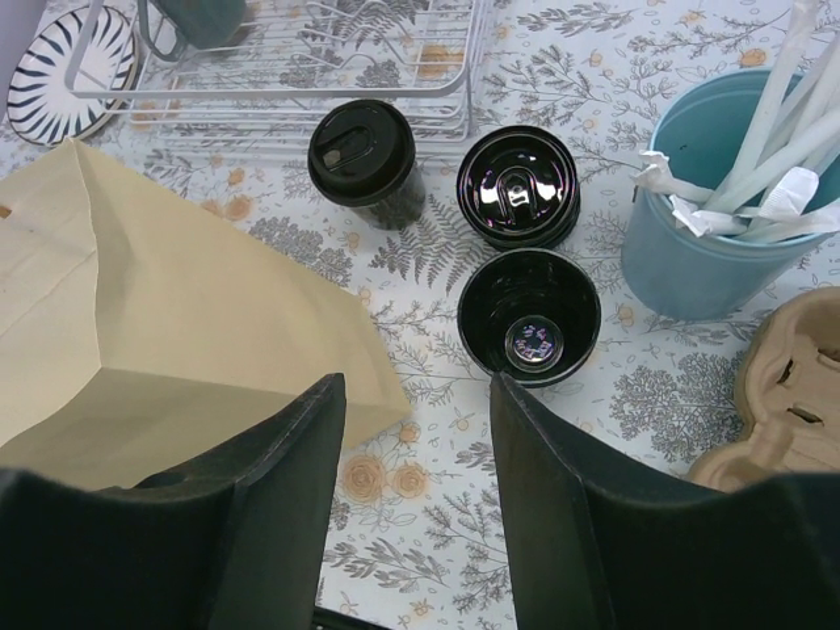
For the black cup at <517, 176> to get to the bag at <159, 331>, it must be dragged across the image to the left.
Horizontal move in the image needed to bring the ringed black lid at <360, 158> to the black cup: right.
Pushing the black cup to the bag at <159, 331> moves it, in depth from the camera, closer
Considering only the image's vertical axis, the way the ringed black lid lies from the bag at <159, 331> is up.
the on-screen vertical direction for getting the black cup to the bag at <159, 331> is down
